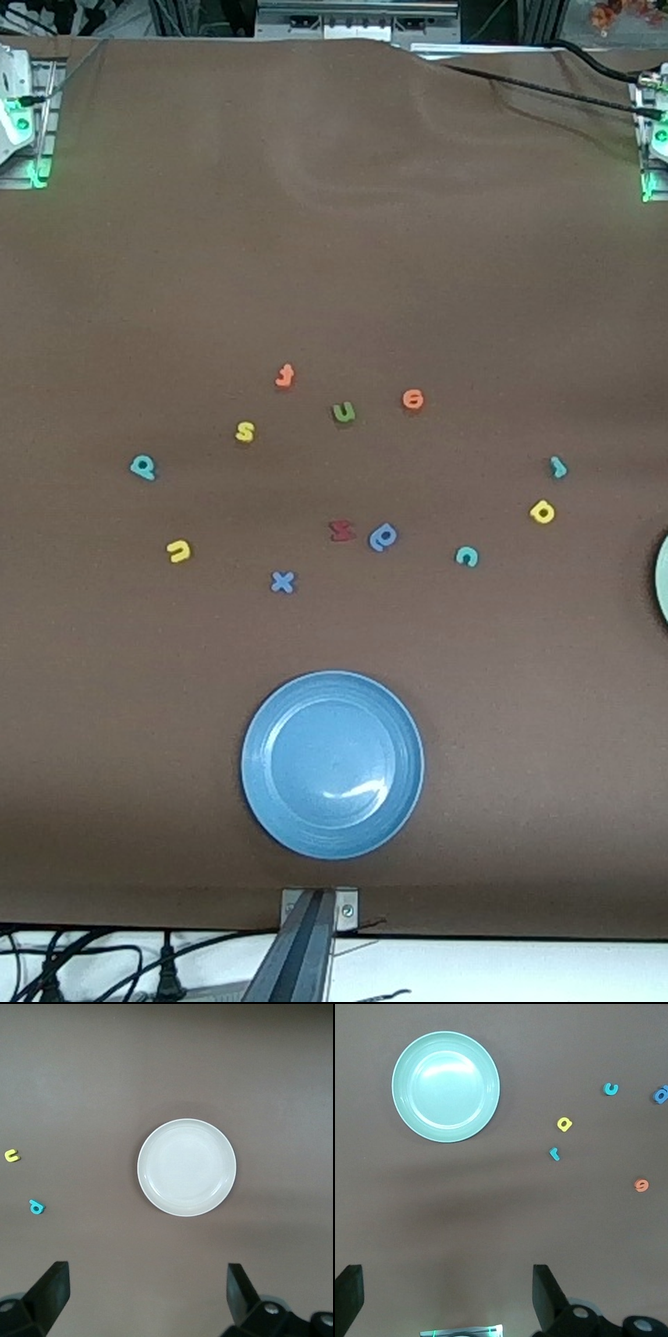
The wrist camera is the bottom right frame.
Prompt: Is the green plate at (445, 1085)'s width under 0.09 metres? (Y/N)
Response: N

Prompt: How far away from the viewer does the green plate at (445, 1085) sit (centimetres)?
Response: roughly 53.9 centimetres

